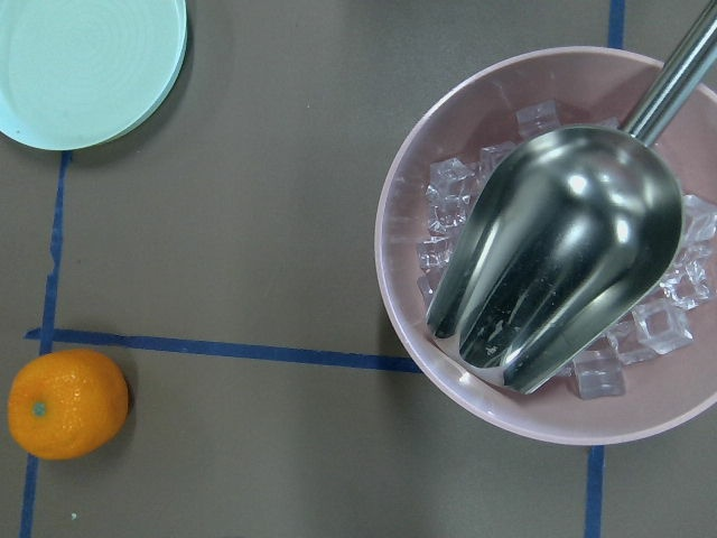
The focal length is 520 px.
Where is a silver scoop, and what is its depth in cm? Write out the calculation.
Position in the image: (571, 234)
Opposite edges: (544, 134), (662, 272)
Span in the image = √((662 - 544)² + (272 - 134)²) = 182 px
Real span ≈ 8.9 cm
Distance = focal length · real span / span in the image = 520 · 8.9 / 182 = 25.4 cm
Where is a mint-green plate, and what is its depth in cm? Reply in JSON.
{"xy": [87, 66], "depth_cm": 40.4}
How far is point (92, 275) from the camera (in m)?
0.40
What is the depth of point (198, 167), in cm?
39.0
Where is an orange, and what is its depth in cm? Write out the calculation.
Position in the image: (68, 402)
Opposite edges: (68, 350), (68, 457)
Span in the image = 457 - 350 = 107 px
Real span ≈ 7.1 cm
Distance = focal length · real span / span in the image = 520 · 7.1 / 107 = 34.5 cm
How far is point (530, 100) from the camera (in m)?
0.31
